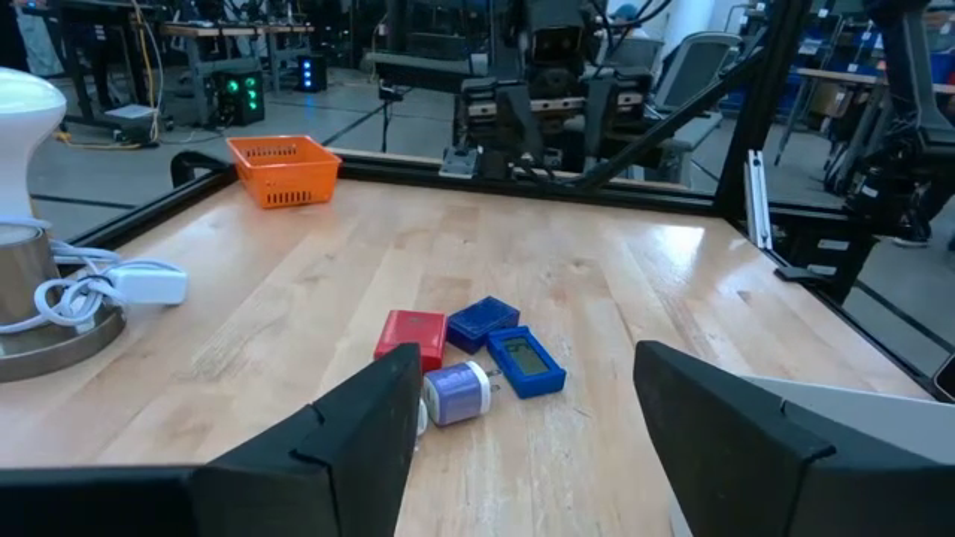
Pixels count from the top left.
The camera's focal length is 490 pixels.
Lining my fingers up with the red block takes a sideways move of 0.061 meters left.
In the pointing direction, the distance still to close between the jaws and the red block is 0.223 meters.
